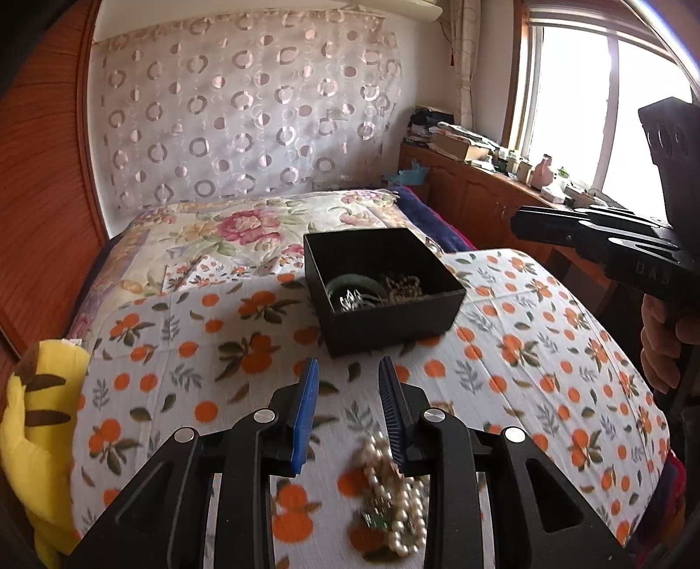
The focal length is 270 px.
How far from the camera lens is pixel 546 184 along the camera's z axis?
3.789 feet

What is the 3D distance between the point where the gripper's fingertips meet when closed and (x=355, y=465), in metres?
0.089

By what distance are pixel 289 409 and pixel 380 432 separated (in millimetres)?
126

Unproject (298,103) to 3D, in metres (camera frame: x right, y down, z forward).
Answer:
(-0.363, -1.390, 1.530)

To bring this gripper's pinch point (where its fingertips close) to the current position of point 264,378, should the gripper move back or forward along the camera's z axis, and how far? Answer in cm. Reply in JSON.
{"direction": "forward", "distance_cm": 8.1}

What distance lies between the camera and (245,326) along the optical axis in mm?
253

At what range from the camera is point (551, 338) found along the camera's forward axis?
269 millimetres

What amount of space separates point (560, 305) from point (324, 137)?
1962mm

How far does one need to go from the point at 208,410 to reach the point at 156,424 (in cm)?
5.1

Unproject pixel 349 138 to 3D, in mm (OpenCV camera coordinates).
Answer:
(-1, -1226, 1821)

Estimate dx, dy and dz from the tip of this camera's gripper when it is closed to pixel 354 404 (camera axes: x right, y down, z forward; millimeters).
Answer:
(4, 49, 70)

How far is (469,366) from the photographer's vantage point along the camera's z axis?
23.5cm

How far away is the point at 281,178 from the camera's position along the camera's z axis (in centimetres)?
186.7

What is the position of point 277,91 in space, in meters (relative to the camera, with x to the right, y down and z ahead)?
(-0.503, -1.435, 1.418)

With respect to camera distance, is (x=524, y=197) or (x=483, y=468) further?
(x=524, y=197)

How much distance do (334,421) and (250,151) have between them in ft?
6.494

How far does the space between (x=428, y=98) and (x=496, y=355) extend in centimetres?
238.8

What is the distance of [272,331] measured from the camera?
25.1 centimetres

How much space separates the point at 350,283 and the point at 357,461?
0.180 m

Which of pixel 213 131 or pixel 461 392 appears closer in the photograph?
pixel 461 392

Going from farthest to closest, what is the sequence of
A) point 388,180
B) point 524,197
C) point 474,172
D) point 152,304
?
point 388,180 → point 474,172 → point 524,197 → point 152,304

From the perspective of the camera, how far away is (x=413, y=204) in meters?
1.278

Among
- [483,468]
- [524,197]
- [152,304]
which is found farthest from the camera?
[524,197]

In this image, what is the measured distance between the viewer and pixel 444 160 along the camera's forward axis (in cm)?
162.3

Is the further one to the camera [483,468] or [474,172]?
[474,172]

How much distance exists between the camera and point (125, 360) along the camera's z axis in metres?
0.198

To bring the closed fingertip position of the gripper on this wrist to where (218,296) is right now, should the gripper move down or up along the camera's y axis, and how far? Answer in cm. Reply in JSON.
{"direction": "up", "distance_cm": 3.6}
